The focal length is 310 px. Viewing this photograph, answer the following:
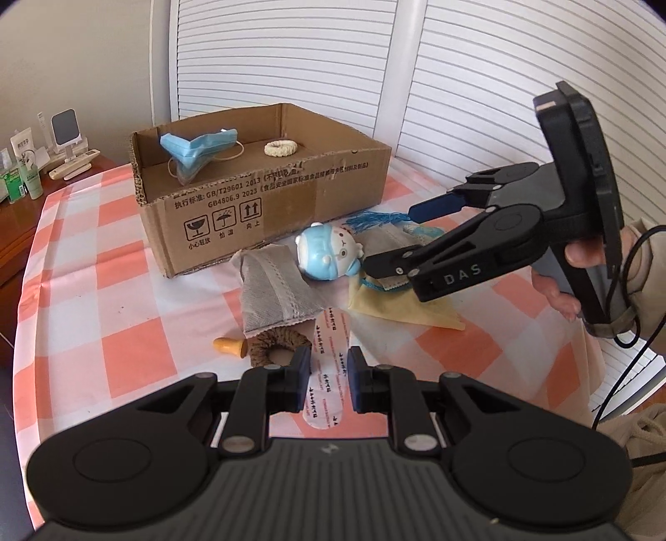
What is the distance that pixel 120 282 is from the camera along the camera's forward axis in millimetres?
236

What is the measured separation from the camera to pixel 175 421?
6.4 cm

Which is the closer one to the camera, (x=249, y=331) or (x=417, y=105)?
(x=249, y=331)

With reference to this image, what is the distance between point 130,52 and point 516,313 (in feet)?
3.715

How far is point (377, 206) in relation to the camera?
363mm

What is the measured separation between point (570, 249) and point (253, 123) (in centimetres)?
45.6

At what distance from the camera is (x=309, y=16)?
1.543ft

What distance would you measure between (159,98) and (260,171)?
0.917 m

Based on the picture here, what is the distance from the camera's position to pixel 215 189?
0.217 metres

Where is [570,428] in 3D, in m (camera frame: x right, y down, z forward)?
(0.059, 0.036, 0.052)

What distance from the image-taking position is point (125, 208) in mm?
318

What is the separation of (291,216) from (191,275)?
0.107 metres

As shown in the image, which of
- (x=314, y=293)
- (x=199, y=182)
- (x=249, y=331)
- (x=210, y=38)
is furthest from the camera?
(x=210, y=38)

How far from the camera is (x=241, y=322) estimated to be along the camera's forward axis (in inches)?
8.92

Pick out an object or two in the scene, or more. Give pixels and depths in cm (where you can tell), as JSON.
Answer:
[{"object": "cardboard box", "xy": [271, 195], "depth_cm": 25.5}, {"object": "cream hair tie", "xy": [281, 148]}, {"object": "brown hair tie", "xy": [279, 343]}, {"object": "blue face mask", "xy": [195, 150], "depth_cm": 30.9}, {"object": "yellow cloth", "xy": [399, 308], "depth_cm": 24.3}]

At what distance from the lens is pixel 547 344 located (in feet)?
0.771

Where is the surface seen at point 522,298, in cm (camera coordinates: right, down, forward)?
(19.6, 1.9, 27.1)

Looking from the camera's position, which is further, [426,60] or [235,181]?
[426,60]
